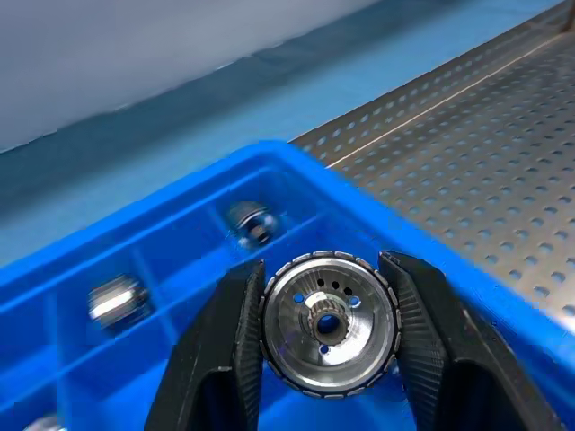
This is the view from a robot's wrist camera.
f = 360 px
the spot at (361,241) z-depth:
7.2 inches.
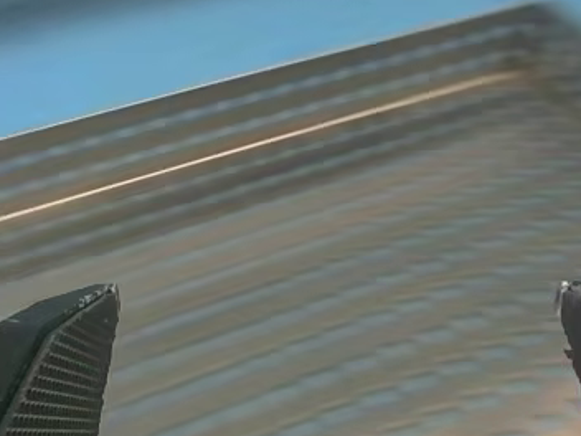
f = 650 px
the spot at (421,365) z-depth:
9.7 inches.
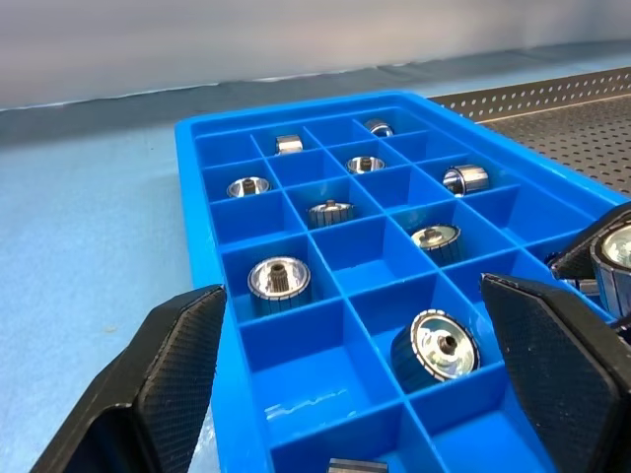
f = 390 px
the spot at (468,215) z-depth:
9.3 inches.
